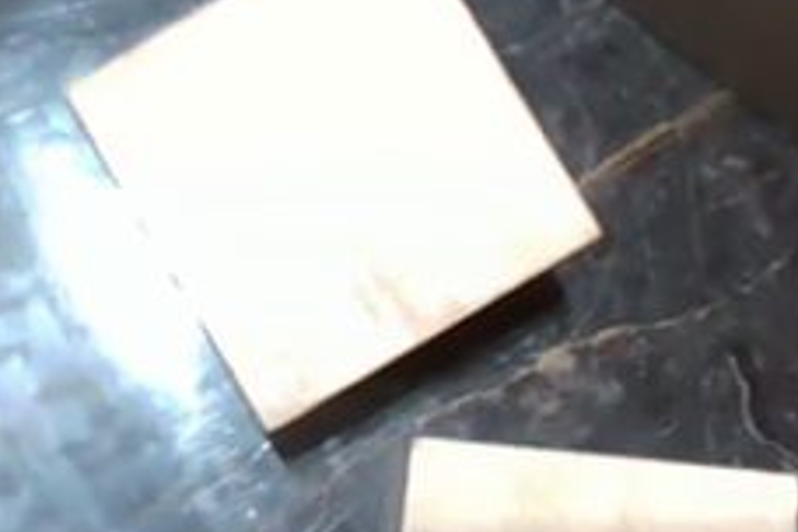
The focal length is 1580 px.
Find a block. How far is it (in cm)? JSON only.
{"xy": [313, 127], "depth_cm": 23.7}
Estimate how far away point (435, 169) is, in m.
0.236
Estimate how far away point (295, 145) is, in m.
0.237
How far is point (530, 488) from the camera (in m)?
0.234
